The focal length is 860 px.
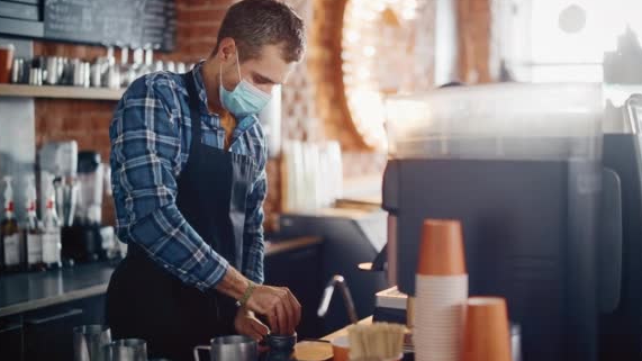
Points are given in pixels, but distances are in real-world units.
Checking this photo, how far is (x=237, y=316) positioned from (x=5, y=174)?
1632mm

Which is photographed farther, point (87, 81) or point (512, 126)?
point (87, 81)

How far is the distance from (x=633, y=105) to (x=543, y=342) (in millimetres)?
716

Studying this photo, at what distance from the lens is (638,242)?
181 cm

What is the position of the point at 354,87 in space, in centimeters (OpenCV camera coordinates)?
(22, -60, 554)

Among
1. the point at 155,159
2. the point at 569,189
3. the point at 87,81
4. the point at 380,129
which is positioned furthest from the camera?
the point at 380,129

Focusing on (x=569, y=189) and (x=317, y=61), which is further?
(x=317, y=61)

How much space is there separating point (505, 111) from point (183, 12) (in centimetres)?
302

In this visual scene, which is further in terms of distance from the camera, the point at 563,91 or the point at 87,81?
the point at 87,81

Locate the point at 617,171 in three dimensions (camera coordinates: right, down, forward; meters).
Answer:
(0.62, -0.02, 1.80)

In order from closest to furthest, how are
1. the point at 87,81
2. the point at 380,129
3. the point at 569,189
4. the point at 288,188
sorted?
the point at 569,189, the point at 87,81, the point at 288,188, the point at 380,129

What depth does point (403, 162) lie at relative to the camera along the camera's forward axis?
5.61ft

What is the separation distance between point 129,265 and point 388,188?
1101 millimetres

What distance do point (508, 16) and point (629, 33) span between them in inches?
227

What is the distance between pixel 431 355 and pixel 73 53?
2.85 meters

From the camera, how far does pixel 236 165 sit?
2.61 m

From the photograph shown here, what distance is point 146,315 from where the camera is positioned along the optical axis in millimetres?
2528

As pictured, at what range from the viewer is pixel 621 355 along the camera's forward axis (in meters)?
1.76

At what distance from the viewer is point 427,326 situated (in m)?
1.48

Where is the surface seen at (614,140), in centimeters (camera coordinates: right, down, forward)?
(61, -8, 178)

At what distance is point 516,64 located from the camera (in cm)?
832

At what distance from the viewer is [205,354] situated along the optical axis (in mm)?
2363

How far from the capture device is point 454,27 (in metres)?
7.56
